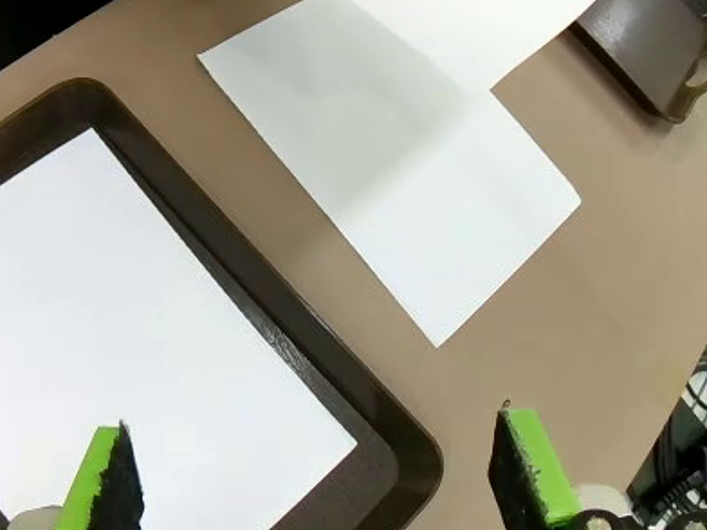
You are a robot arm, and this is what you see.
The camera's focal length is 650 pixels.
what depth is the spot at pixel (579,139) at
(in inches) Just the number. 23.8
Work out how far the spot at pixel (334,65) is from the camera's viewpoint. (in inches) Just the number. 21.0
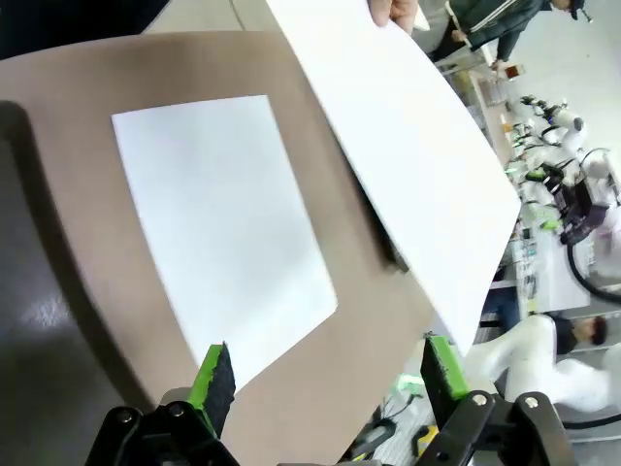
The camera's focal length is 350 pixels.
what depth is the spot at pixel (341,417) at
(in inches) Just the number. 18.3
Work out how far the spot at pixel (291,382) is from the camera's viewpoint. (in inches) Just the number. 15.8
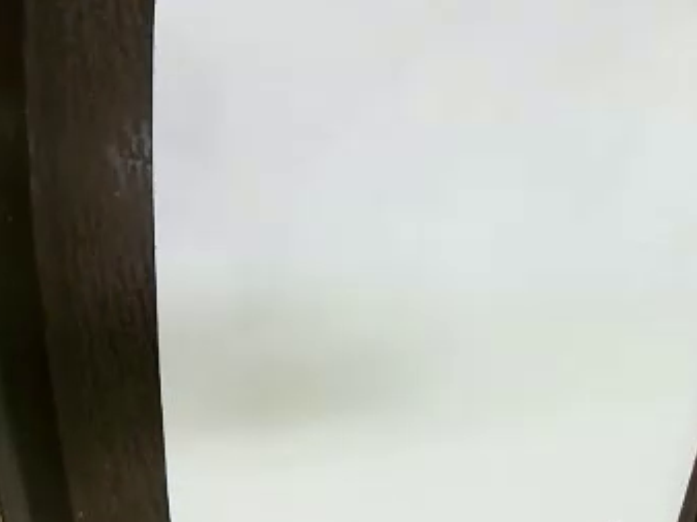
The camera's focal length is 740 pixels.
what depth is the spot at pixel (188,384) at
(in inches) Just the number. 7.5
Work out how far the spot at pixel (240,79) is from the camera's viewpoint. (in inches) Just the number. 6.9
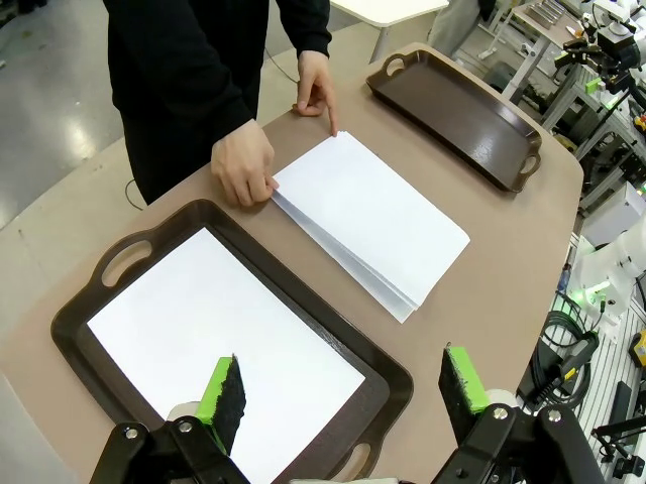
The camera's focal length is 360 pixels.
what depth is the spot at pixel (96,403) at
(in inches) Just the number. 14.0
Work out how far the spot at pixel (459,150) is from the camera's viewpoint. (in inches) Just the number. 25.8
